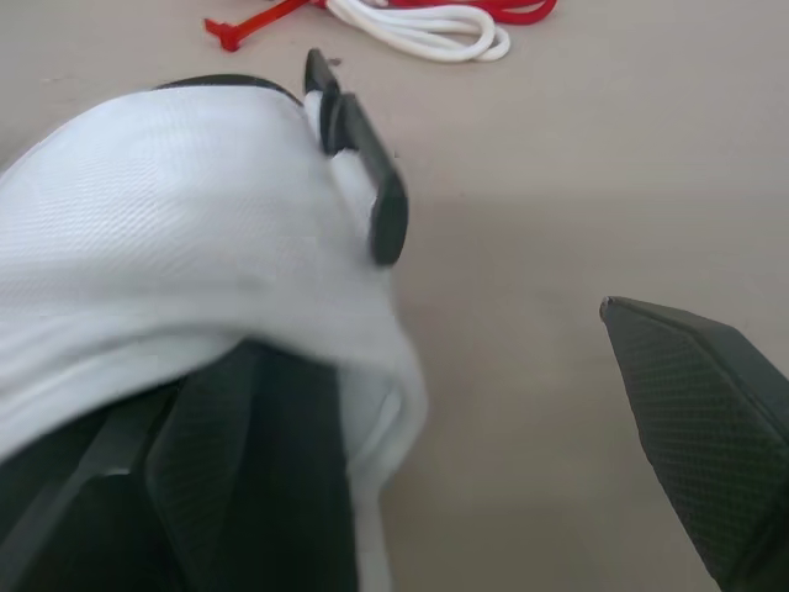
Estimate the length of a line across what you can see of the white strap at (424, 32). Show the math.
True size ≈ 6.4 cm
Opposite edges: (359, 29), (508, 36)
Size in the image = √((508 − 359)² + (36 − 29)²) = 149 px
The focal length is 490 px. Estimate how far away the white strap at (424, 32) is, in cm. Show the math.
Depth = focal length × true size ÷ size in the image = 490 × 6.4 ÷ 149 = 21.0 cm
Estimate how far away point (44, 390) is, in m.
0.058
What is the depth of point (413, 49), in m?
0.200
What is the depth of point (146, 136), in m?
0.081
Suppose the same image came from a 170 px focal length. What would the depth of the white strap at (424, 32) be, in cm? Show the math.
Depth = focal length × true size ÷ size in the image = 170 × 6.4 ÷ 149 = 7.3 cm
